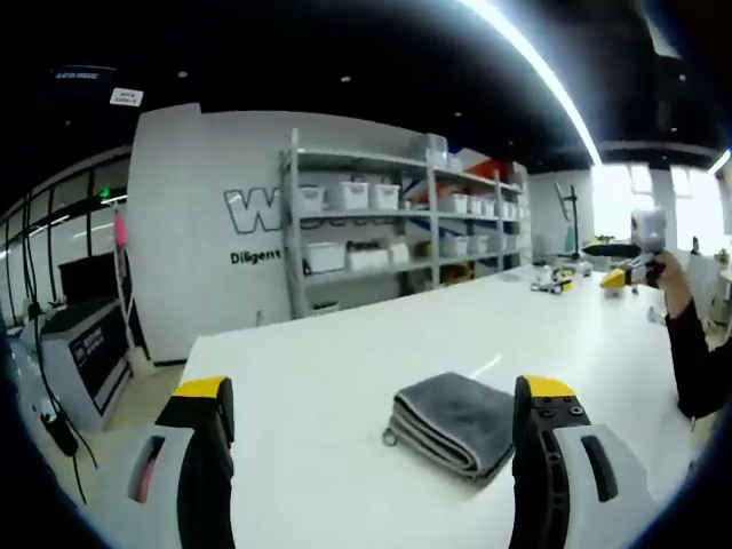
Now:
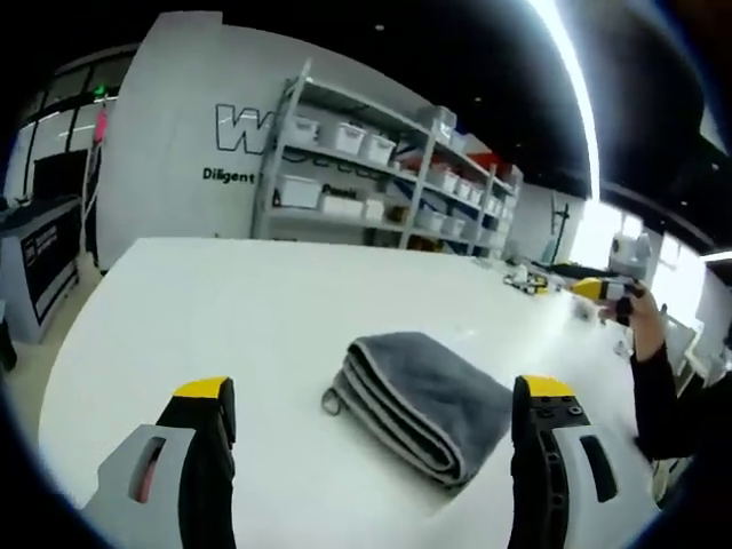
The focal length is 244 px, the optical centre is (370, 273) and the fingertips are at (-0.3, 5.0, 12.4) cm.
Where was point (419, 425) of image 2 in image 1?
[448, 441]
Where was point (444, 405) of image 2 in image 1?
[465, 423]
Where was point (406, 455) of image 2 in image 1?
[444, 463]
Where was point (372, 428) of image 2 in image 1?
[419, 449]
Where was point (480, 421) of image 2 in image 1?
[495, 428]
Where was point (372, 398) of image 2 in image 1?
[415, 429]
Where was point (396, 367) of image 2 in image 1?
[428, 404]
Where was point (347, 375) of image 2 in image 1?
[396, 417]
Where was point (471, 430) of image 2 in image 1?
[487, 436]
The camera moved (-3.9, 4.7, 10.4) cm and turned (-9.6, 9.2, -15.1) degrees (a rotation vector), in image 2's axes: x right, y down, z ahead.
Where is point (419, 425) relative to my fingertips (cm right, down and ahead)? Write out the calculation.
Match in image 1: (448, 441)
Lens distortion: significant, but it mostly cancels in the depth
With the camera's turn undone = (448, 441) rotated by (9.6, -9.2, 15.1) degrees = (366, 392)
Shift in x = 366 - 419 = -53 px
Pixels from centre = 366 - 370 = -4 px
Depth = (focal length * move right - pixels from centre * move ahead) / shift = (244 * (-3.9) - (-4) * 10.4) / (-53) = (-951.6 - (-41.6)) / (-53) = -910 / (-53) = 17.2 cm
Right of the camera: about 4.1 cm
Down from the camera: about 12.8 cm
Offset = (right, down, depth) - fingertips = (4.1, 12.8, 17.2) - (-0.3, 5.0, 12.4) = (4.4, 7.8, 4.8) cm
Between the fingers? no
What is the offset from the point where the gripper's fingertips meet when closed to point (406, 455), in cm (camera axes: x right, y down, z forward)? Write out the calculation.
Match in image 1: (444, 463)
Lens distortion: significant, but it mostly cancels in the depth
With the camera's turn undone = (444, 463) rotated by (9.6, -9.2, 15.1) degrees = (358, 408)
Shift in x = 358 - 406 = -48 px
Pixels from centre = 358 - 370 = -12 px
Depth = (focal length * move right - pixels from centre * move ahead) / shift = (244 * (-3.9) - (-12) * 10.4) / (-48) = (-951.6 - (-124.8)) / (-48) = -826.8 / (-48) = 17.2 cm
Right of the camera: about 3.3 cm
Down from the camera: about 16.4 cm
Offset = (right, down, depth) - fingertips = (3.3, 16.4, 17.2) - (-0.3, 5.0, 12.4) = (3.6, 11.4, 4.8) cm
Between the fingers? no
